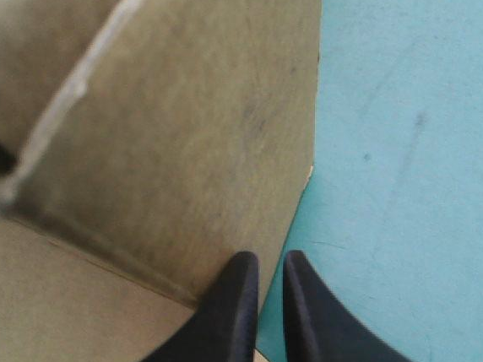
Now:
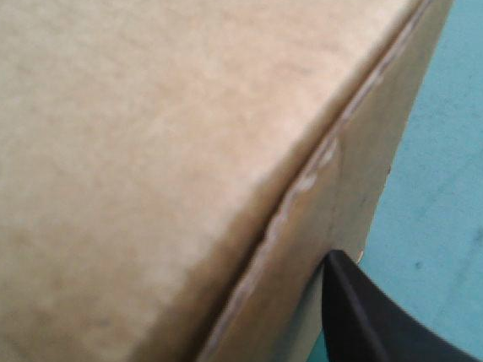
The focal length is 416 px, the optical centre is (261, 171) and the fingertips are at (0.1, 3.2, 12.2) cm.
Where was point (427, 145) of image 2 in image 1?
[361, 49]
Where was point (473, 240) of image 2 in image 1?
[414, 125]
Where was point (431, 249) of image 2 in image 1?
[378, 140]
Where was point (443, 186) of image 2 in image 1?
[381, 82]
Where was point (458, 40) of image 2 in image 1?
out of view
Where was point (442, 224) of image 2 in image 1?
[385, 117]
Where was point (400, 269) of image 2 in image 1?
[351, 164]
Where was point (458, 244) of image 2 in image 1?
[402, 131]
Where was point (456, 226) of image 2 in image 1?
[398, 116]
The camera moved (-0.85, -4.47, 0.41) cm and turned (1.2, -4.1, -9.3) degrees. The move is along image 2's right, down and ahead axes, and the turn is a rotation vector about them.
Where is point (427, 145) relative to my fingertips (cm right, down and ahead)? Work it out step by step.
In image 1: (361, 49)
Lens distortion: small
With the camera's turn undone = (361, 49) rotated by (-1.2, 4.1, 9.3) degrees = (410, 76)
Disparity in y = 76 - 145 = -69 px
Pixels from centre = 76 - 171 = -95 px
Depth = (focal length * move down - pixels from centre * move ahead) / disparity = (416 * (-4.47) - (-95) * 0.41) / (-69) = (-1859.52 - (-38.95)) / (-69) = -1820.57 / (-69) = 26.4 cm
Right of the camera = (x - centre x) * depth / focal length = (427 - 261) * 26.4 / 416 = 10.5 cm
Down from the camera = (y - centre y) * depth / focal length = (145 - 171) * 26.4 / 416 = -1.6 cm
Offset = (right, down, depth) - fingertips = (10.5, -1.6, 26.4) - (0.1, 3.2, 12.2) = (10.4, -4.8, 14.2) cm
Between the fingers? no
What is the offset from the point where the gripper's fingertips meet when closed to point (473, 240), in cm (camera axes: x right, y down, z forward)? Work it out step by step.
In image 1: (414, 125)
Lens distortion: small
With the camera's turn undone = (414, 125) rotated by (-1.2, 4.1, 9.3) degrees = (453, 161)
Disparity in y = 161 - 240 = -79 px
Pixels from centre = 161 - 171 = -10 px
Depth = (focal length * move down - pixels from centre * move ahead) / disparity = (416 * (-4.47) - (-10) * 0.41) / (-79) = (-1859.52 - (-4.1)) / (-79) = -1855.42 / (-79) = 23.5 cm
Right of the camera: about 11.8 cm
Down from the camera: about 3.8 cm
Offset = (right, down, depth) - fingertips = (11.8, 3.8, 23.5) - (0.1, 3.2, 12.2) = (11.7, 0.6, 11.3) cm
Between the fingers? no
